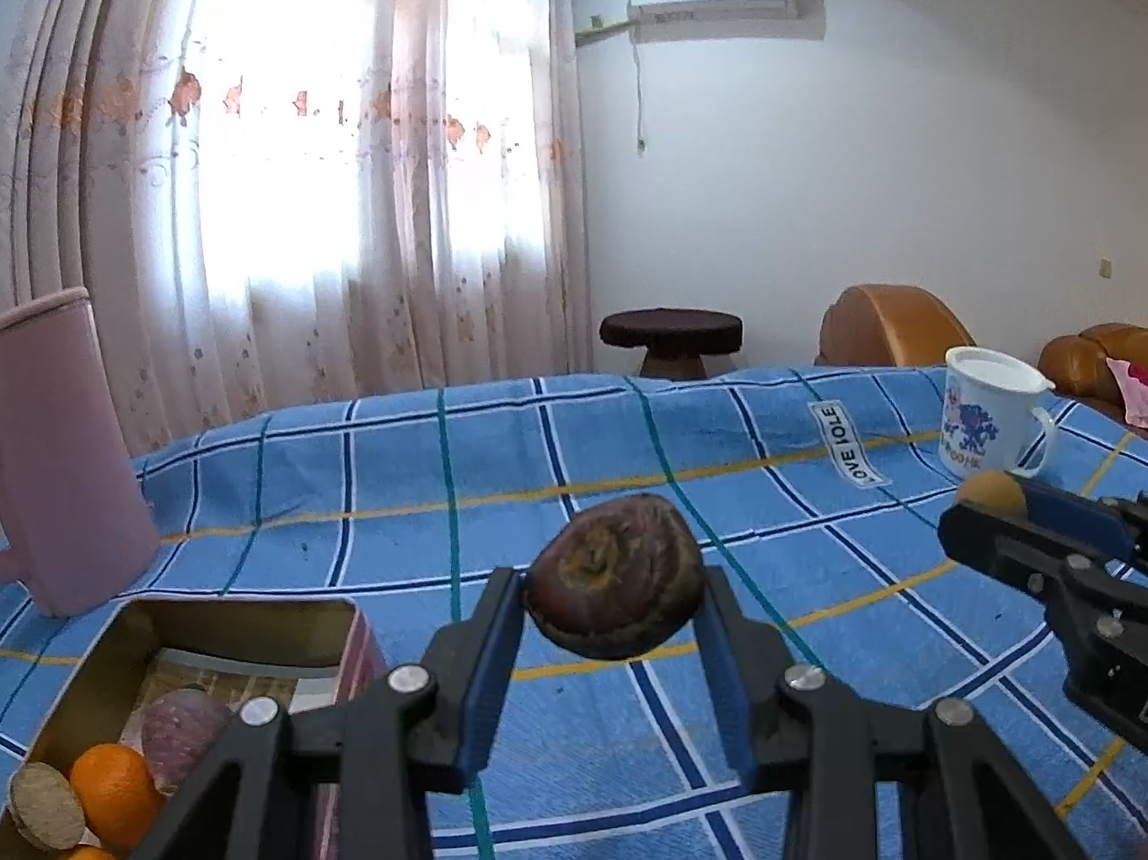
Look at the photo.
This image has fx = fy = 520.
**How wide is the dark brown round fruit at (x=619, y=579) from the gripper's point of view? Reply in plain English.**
Width-wise, the dark brown round fruit at (x=619, y=579) comes in at 39 mm.

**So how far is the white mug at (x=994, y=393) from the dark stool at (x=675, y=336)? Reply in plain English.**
The distance of the white mug at (x=994, y=393) from the dark stool at (x=675, y=336) is about 1729 mm.

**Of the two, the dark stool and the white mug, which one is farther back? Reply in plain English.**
Ranking the dark stool and the white mug by depth, the farther comes out as the dark stool.

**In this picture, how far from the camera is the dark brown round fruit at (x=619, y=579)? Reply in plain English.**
Along the camera's viewing axis, the dark brown round fruit at (x=619, y=579) is 103 mm out.

